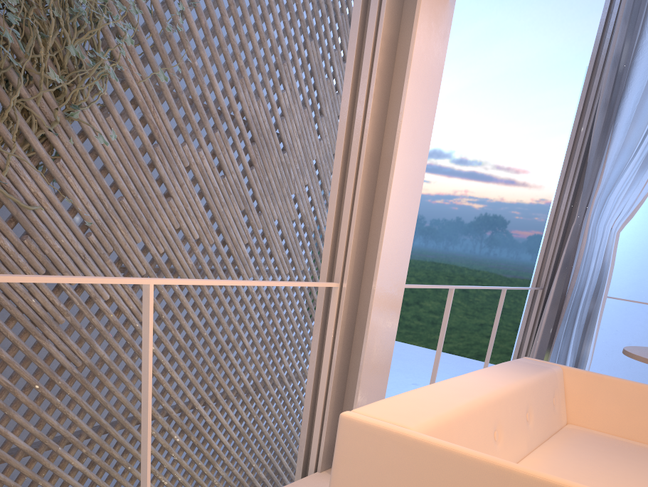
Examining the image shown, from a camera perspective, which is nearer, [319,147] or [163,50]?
[163,50]

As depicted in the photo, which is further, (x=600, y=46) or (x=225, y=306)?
(x=225, y=306)

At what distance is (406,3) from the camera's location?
1507 mm

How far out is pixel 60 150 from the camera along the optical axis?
256cm

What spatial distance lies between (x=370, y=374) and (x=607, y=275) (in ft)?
6.07

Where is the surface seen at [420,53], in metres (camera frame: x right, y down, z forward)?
(0.20, -0.36, 1.44)

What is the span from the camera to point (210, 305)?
3453mm

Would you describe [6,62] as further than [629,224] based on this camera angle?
No

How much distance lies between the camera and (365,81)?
4.81 feet

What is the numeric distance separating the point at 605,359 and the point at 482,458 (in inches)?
343

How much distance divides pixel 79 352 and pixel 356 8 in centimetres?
184

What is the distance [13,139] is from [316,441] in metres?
1.59

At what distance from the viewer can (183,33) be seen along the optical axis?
2968 millimetres

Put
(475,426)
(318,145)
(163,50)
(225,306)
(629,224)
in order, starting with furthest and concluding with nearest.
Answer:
1. (629,224)
2. (318,145)
3. (225,306)
4. (163,50)
5. (475,426)

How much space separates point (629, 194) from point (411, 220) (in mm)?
1784

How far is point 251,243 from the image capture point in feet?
12.2

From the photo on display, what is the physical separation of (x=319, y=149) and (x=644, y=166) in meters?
2.06

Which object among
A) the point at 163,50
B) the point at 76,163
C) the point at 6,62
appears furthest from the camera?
the point at 163,50

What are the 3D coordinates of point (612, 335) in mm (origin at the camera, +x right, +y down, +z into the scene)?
(4095, 1217, 8442)

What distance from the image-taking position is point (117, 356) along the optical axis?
2917 mm

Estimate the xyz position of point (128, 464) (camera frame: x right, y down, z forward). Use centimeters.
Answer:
(-103, 108, 289)

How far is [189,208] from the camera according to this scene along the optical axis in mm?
3224

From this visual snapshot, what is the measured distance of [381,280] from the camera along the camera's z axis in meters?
1.43
